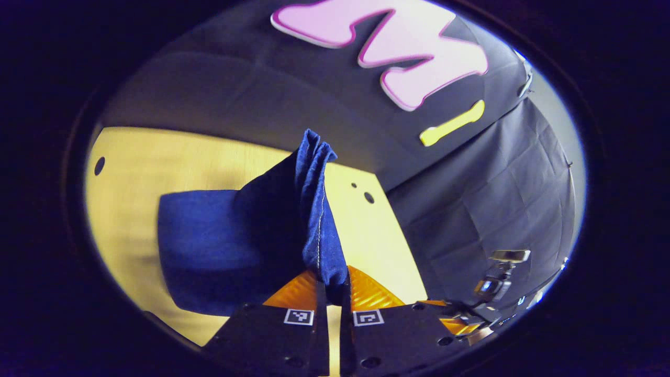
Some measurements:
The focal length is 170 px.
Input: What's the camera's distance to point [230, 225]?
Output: Roughly 17.4 cm.
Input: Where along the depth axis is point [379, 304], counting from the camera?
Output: Roughly 6.4 cm.
